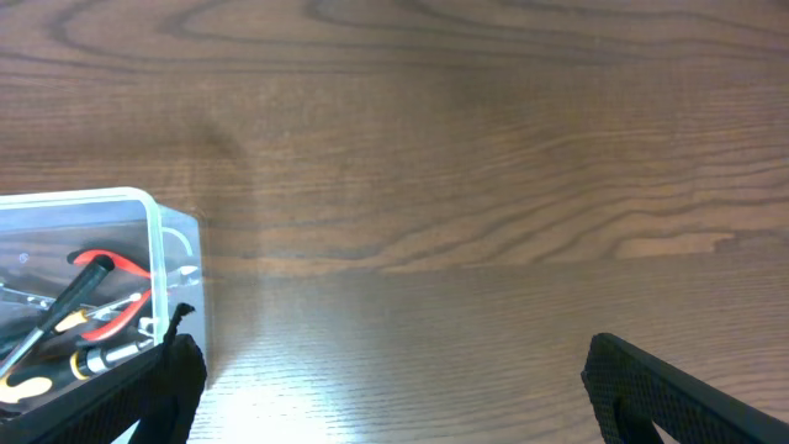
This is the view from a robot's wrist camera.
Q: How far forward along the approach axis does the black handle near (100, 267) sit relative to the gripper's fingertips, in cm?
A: Something like 21.7 cm.
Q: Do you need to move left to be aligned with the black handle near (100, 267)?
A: Yes
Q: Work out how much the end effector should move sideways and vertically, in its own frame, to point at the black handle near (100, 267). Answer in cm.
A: It's 24.9 cm to the left and 10.5 cm down in the gripper's frame.
